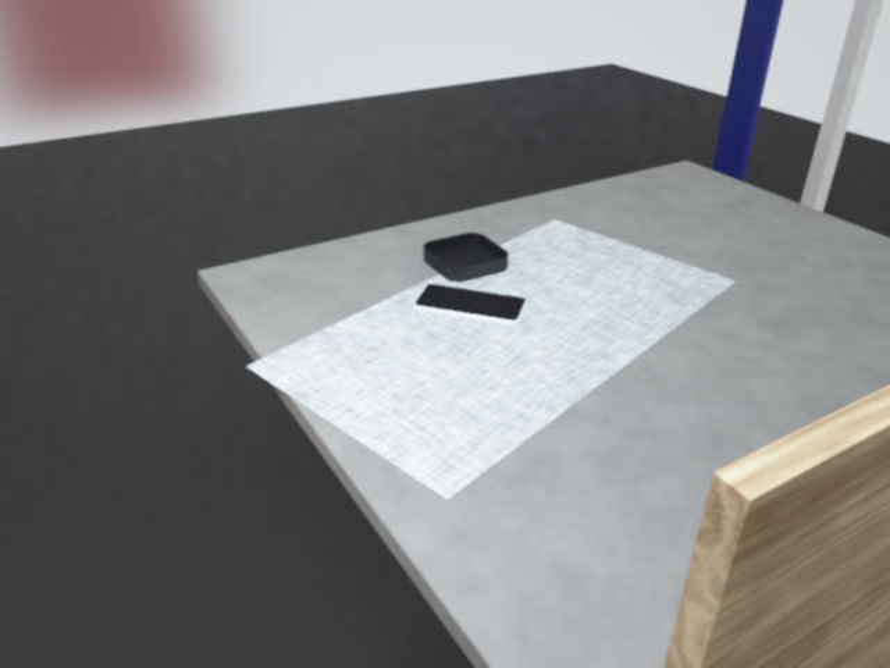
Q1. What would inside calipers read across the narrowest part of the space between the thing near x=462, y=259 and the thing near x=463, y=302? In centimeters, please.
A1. 2.9

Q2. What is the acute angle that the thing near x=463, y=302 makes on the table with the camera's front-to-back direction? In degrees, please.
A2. 74

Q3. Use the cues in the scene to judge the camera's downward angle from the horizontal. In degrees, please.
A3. 31

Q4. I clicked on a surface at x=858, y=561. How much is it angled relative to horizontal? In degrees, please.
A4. 90

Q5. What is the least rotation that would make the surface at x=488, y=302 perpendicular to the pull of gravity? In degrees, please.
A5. 0

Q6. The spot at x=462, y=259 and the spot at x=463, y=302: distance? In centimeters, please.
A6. 15.7

